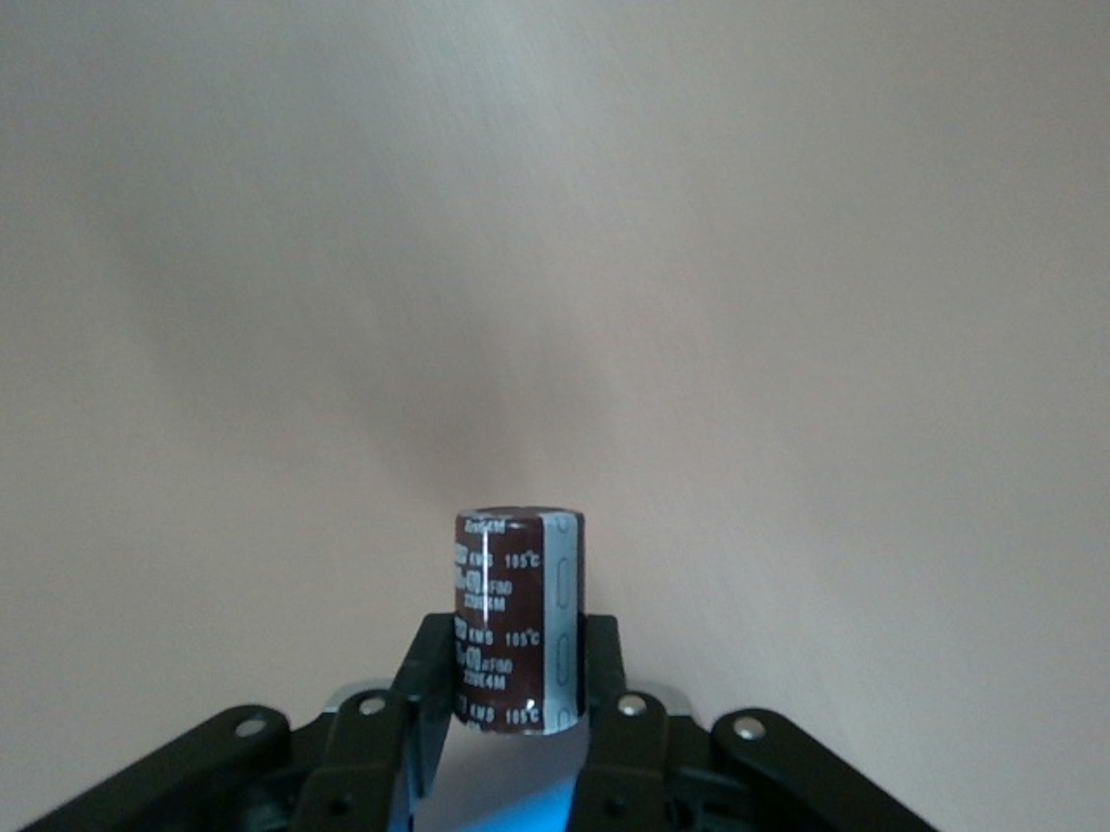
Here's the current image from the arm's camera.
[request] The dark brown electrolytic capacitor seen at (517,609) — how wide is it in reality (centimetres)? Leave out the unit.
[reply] 2.6
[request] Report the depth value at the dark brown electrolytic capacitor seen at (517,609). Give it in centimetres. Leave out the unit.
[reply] 13.7
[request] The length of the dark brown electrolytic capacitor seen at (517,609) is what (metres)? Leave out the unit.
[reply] 0.045
